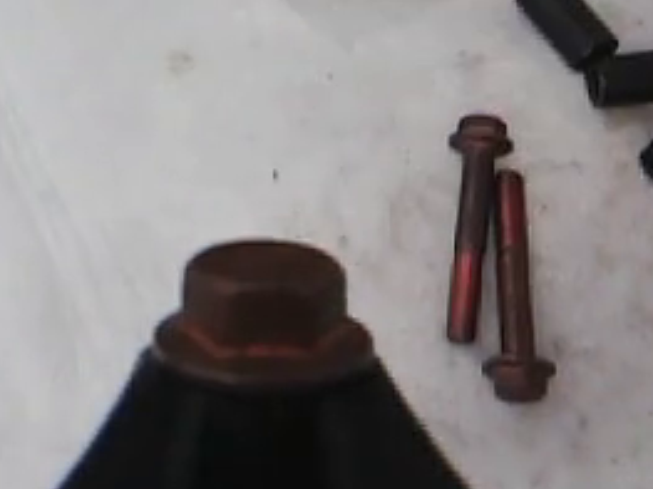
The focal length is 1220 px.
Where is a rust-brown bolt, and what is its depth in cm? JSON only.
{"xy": [517, 373], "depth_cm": 34.7}
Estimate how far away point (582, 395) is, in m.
0.358
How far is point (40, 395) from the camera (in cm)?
36.6
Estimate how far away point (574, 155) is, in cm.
39.7
